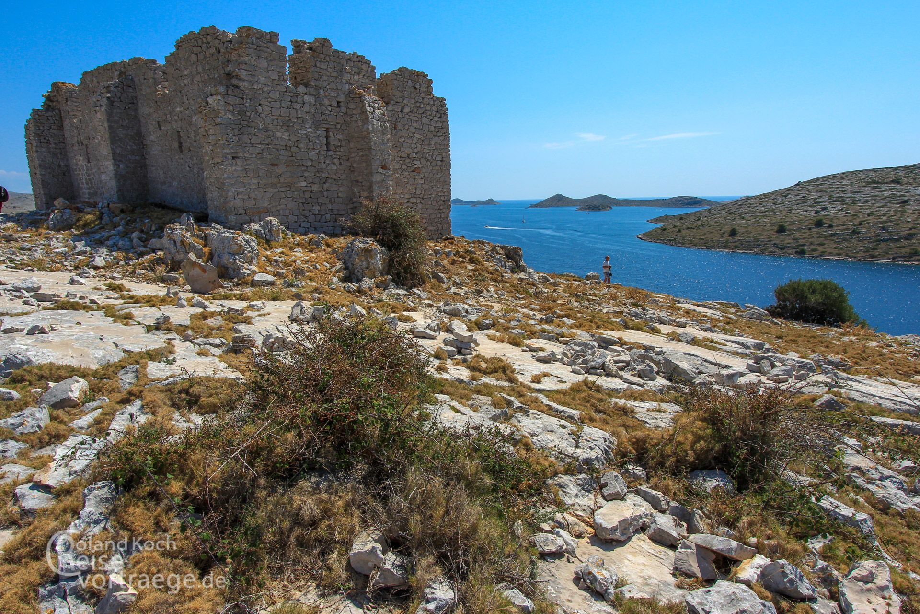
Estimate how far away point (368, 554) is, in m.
3.398
